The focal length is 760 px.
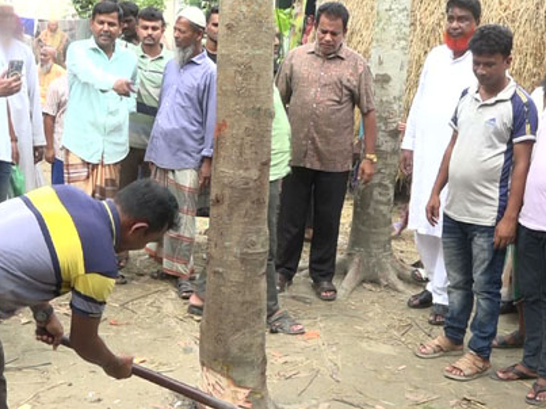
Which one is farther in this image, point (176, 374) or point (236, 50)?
point (176, 374)

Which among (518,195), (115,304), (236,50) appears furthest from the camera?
(115,304)

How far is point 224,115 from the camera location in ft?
10.7

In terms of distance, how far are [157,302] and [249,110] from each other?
265 centimetres

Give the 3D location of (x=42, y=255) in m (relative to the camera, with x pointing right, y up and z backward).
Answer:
(-0.77, -0.17, -2.52)

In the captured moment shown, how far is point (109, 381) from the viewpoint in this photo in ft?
13.6

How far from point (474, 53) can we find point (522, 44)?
431cm

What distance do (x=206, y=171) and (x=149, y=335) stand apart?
1.25m

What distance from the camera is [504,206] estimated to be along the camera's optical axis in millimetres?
4375

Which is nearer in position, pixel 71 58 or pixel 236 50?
pixel 236 50

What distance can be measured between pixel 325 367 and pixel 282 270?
1418 mm

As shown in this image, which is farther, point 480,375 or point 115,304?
point 115,304

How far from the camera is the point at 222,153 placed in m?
3.29

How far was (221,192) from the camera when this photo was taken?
10.9 ft

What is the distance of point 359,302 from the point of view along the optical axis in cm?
584

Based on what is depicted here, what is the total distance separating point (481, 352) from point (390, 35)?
2672 mm

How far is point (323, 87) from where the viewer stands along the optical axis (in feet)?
18.0

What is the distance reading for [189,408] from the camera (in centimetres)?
353

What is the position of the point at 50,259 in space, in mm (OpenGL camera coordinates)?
(-745, -184, -2524)

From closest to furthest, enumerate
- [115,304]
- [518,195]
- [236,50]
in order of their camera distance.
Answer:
[236,50] < [518,195] < [115,304]

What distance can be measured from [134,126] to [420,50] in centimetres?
389

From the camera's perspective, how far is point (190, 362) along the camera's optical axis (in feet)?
14.9

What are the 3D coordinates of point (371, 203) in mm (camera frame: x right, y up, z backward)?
(795, 5, -6115)
